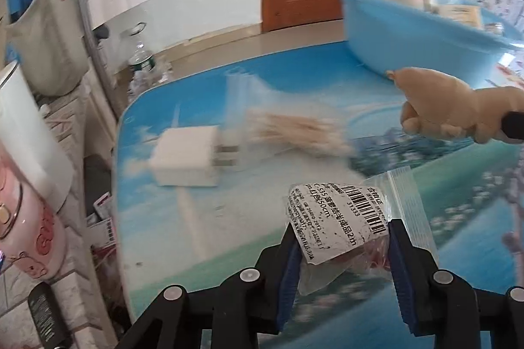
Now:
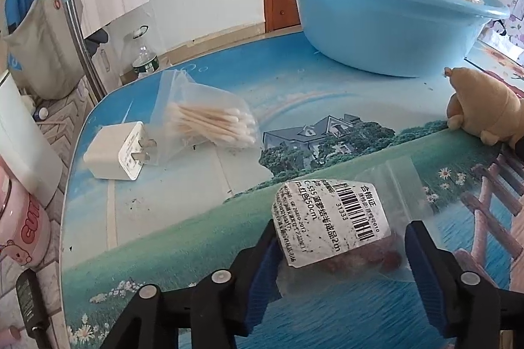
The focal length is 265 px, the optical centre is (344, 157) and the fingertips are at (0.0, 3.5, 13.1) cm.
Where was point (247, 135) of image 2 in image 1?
[341, 144]
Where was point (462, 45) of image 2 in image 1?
[488, 69]
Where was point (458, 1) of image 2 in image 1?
[492, 35]
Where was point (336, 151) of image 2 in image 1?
[407, 158]
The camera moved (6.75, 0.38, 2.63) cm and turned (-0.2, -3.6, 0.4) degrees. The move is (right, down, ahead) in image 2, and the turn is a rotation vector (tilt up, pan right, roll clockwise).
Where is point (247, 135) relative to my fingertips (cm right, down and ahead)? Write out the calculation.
In image 1: (341, 144)
Lens distortion: small
Without the rotation = (341, 144) rotated by (0.2, 3.6, -0.4) degrees = (358, 143)
Shift in x = 358 - 247 = 111 px
Pixels from centre = 358 - 344 = 14 px
Depth = (focal length · move right - pixels from centre · move ahead) / shift = (265 · 6.75 - 14 · 2.63) / 111 = (1788.75 - 36.82) / 111 = 1751.93 / 111 = 15.8 cm
Right of the camera ≈ -6.1 cm
Down from the camera ≈ -1.4 cm
From the fingertips = (right, down, depth) - fingertips = (-6.1, -1.4, 15.8) - (0.0, 3.5, 13.1) = (-6.1, -4.9, 2.7) cm
Would closing now pinch that exact spot? no
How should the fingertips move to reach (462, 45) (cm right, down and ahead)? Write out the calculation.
In image 1: (488, 69)
Lens distortion: too large to triangulate
Estimated depth ≈ 21.9 cm
Right of the camera ≈ 11.3 cm
Down from the camera ≈ -10.7 cm
From the fingertips = (right, down, depth) - fingertips = (11.3, -10.7, 21.9) - (0.0, 3.5, 13.1) = (11.3, -14.2, 8.8) cm
Would closing now pinch that exact spot? no
